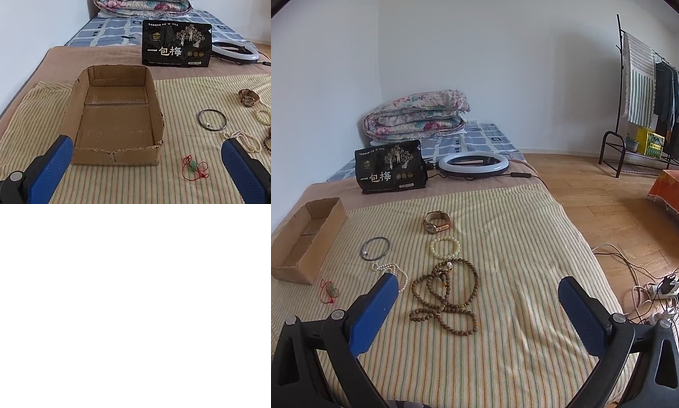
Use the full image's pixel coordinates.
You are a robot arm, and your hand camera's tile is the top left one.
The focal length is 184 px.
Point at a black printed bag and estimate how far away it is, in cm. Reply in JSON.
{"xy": [176, 43], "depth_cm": 58.8}
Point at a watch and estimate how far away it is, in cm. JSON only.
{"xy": [248, 97], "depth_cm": 43.2}
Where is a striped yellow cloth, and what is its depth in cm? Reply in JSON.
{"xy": [144, 196], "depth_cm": 25.6}
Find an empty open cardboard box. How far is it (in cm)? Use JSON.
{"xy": [114, 120], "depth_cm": 39.4}
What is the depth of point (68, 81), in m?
0.522
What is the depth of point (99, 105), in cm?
42.9
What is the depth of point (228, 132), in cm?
36.8
